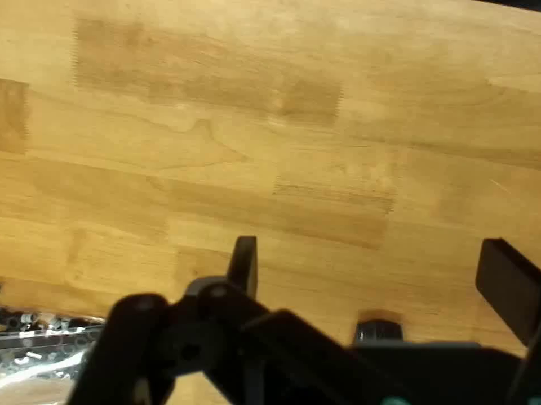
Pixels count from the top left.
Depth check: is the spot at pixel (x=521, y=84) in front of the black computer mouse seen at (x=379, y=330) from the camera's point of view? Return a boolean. true
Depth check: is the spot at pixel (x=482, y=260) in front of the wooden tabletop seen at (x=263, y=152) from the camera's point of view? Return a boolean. true
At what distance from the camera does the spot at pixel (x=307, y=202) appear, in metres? around 0.459 metres
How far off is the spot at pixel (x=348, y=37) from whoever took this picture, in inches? around 16.0 inches
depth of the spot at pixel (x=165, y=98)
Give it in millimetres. around 435 millimetres
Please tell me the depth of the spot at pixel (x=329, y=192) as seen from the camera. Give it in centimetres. around 45.4 centimetres
